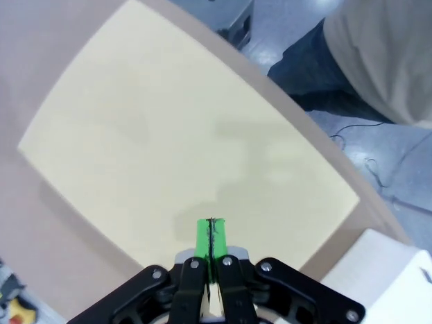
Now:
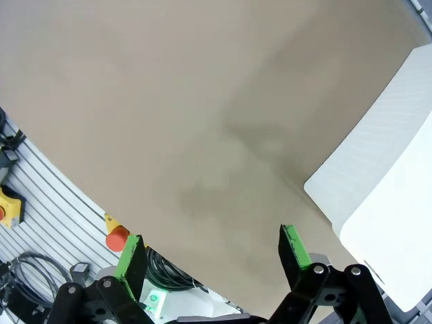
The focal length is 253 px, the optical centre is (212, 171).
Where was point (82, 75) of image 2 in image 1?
[75, 265]
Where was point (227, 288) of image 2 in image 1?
out of view
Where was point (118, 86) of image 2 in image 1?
[106, 284]
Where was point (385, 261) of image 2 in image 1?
out of view
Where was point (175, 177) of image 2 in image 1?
out of view
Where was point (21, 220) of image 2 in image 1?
[36, 322]
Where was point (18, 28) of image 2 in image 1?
[7, 186]
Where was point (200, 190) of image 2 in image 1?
out of view
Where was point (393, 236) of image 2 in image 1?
out of view
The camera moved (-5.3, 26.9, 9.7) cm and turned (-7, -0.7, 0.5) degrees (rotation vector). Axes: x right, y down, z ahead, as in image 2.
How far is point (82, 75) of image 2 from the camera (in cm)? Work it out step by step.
Match in image 1: (75, 265)
Lens distortion: too large to triangulate
Depth by eye: about 32.4 cm
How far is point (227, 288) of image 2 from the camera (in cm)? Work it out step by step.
Match in image 1: out of view, so can't triangulate
Depth by eye: about 36.2 cm
